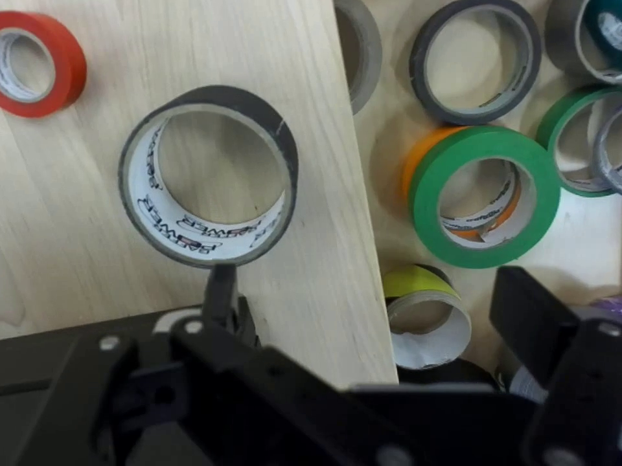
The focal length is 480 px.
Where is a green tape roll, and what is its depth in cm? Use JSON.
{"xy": [480, 143], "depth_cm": 36.5}
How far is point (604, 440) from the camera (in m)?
0.072
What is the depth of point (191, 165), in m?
0.277
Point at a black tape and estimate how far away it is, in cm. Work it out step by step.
Location: (466, 117)
Opposite edges: (409, 62), (540, 62)
Size in the image = 540 - 409 = 131 px
Real size ≈ 9.8 cm
Depth = focal length · real size / size in the image = 480 · 9.8 / 131 = 35.9 cm
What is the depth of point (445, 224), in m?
0.426
